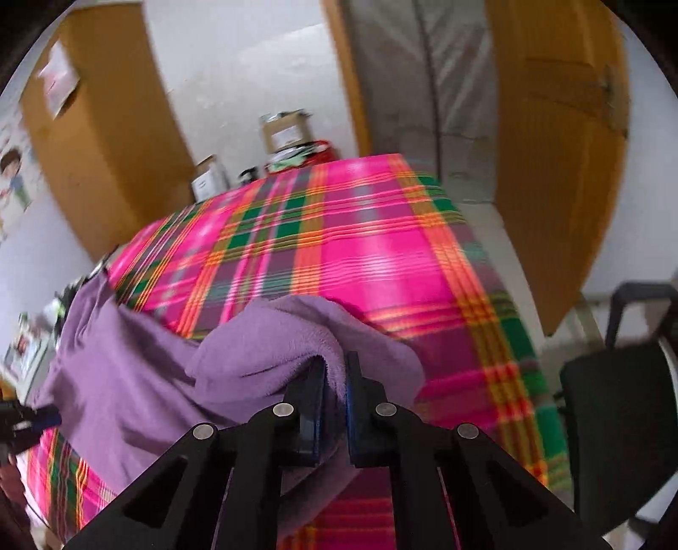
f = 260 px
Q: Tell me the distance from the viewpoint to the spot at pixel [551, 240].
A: Depth: 75.3 cm.
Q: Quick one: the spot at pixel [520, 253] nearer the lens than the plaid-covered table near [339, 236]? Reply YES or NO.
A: NO
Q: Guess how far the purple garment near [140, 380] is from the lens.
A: I'd estimate 16.4 cm.
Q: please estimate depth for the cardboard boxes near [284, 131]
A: The depth is 101.0 cm.
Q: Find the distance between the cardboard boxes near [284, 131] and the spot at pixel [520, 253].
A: About 128.9 cm.
